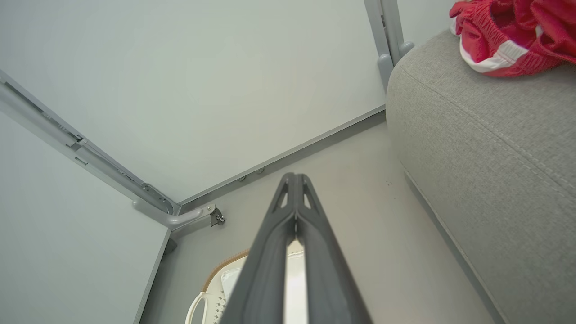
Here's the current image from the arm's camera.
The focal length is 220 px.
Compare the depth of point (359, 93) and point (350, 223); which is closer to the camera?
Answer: point (350, 223)
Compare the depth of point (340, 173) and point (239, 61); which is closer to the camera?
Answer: point (239, 61)
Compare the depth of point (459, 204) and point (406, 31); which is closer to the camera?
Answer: point (459, 204)
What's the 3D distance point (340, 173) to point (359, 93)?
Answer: 27.4cm
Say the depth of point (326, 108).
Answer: 76.3cm
